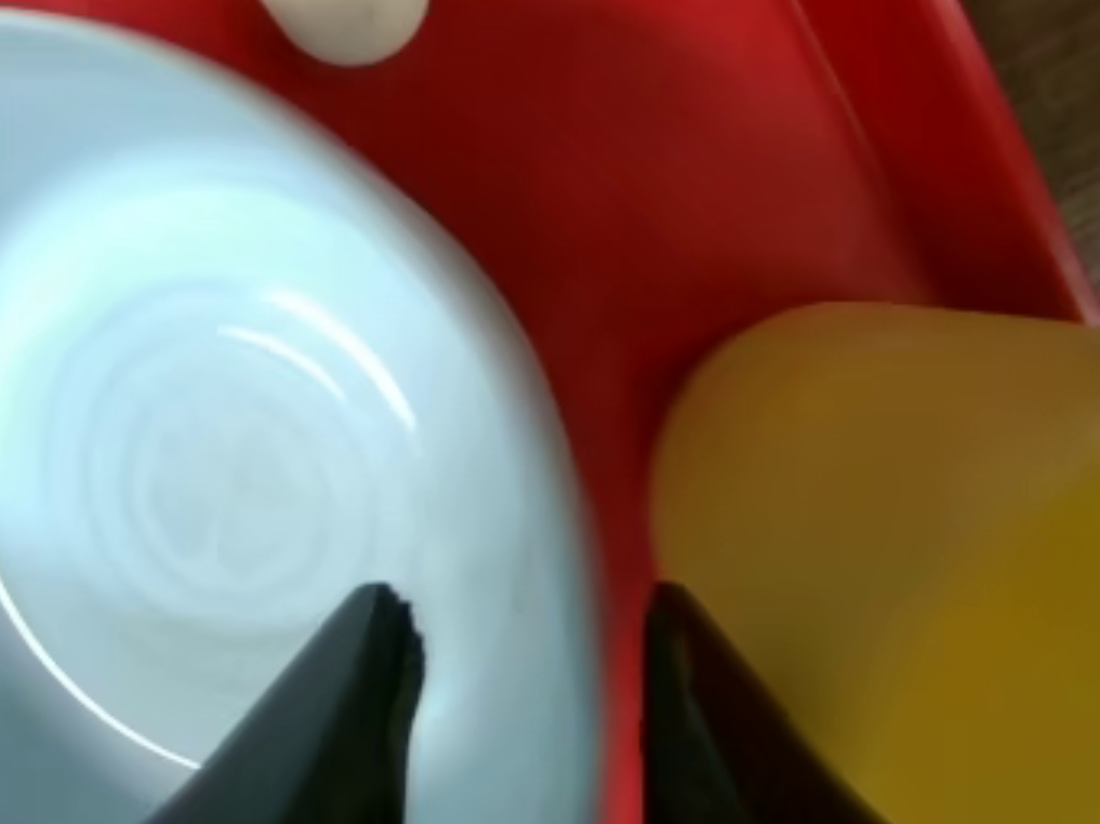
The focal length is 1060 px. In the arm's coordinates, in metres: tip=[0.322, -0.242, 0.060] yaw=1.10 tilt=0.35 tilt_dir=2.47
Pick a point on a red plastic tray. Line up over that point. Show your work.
Red plastic tray: at (683, 111)
Where the gripper would land: (497, 484)
Offset right in the picture: about 0.027 m
Offset up in the picture: about 0.050 m
Picture right, in the arm's axes = (cos(yaw), sin(yaw)) = (cos(1.10), sin(1.10)) = (0.454, 0.891)
Picture up, in the arm's axes = (-sin(yaw), cos(yaw)) = (-0.891, 0.454)
Move = offset right * picture right + offset up * picture up = 0.027 * (0.454, 0.891) + 0.050 * (-0.891, 0.454) = (-0.032, 0.047) m
New position = tip + move = (0.322, -0.242) + (-0.032, 0.047) = (0.290, -0.195) m
Distance to move = sqrt((-0.032)^2 + 0.047^2) = 0.057 m
Already lined up (within 0.02 m)? 0.057 >= 0.02, so no
